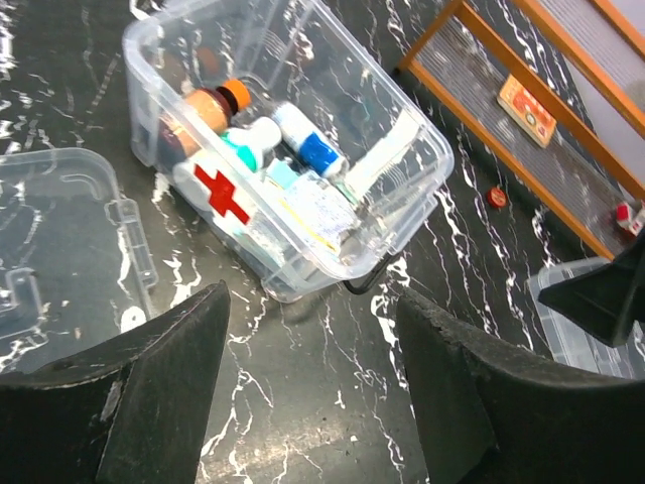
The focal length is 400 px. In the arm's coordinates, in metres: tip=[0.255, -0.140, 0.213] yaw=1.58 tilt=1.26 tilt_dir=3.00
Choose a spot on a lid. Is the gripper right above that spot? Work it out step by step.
Lid: at (77, 269)
Where the gripper would land: (210, 346)
Error right in the image ≈ -0.106 m
Error up in the image ≈ 0.052 m
Image right, in the arm's axes = (cos(yaw), sin(yaw)) = (cos(1.58), sin(1.58)) = (-0.009, 1.000)
Image up, in the arm's axes = (-sin(yaw), cos(yaw)) = (-1.000, -0.009)
Move = error right × image right + error up × image up = -0.106 × (-0.009, 1.000) + 0.052 × (-1.000, -0.009) = (-0.051, -0.106) m
Target = tip + move = (0.255, -0.140) + (-0.051, -0.106) = (0.204, -0.246) m
Distance to move = √((-0.051)² + (-0.106)²) = 0.118 m
Lined up (within 0.02 m)? 0.118 ≥ 0.02, so no
